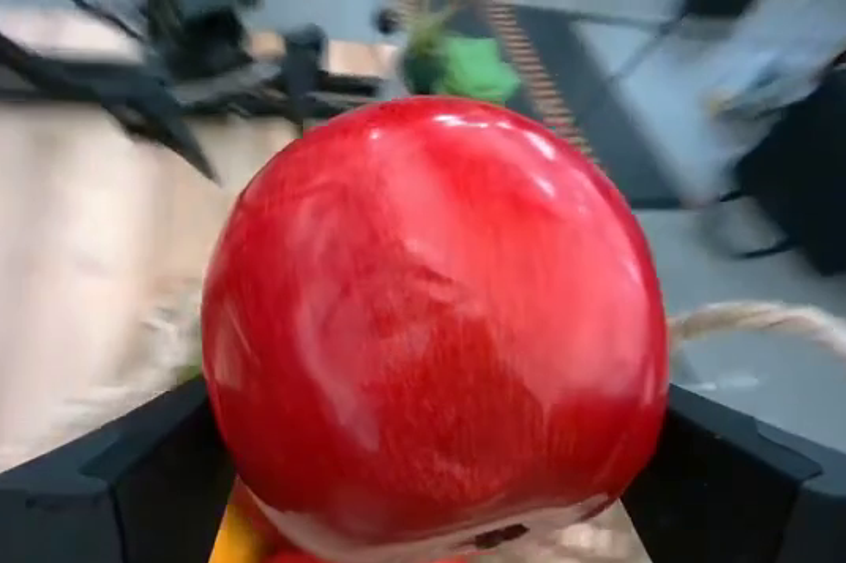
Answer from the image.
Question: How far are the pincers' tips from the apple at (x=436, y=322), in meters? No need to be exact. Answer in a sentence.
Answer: I'd put it at 0.04 meters.

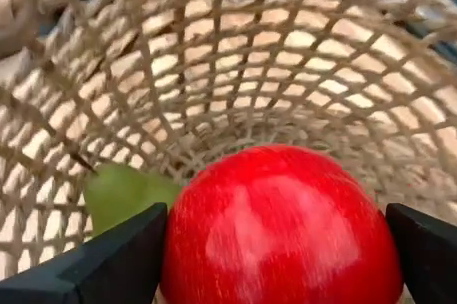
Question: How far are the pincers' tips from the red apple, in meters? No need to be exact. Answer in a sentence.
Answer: I'd put it at 0.03 meters.

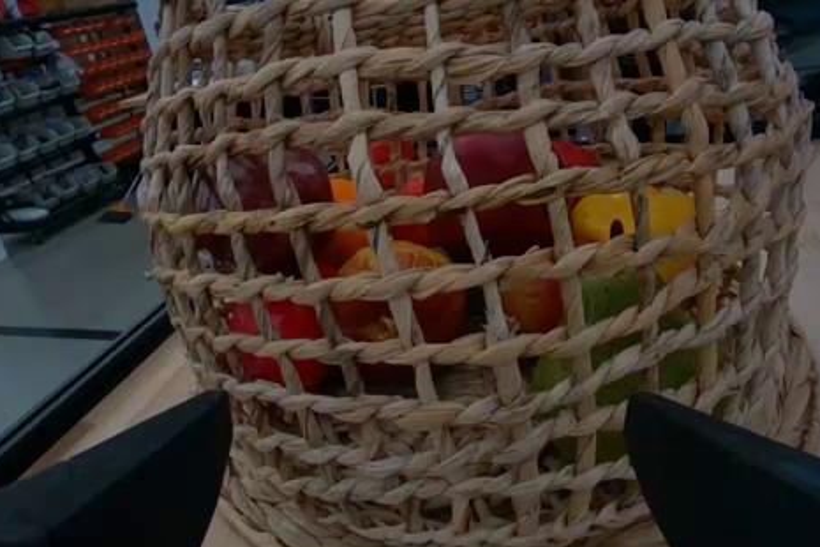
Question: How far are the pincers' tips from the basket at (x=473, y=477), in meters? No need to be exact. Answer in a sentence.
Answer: I'd put it at 0.10 meters.

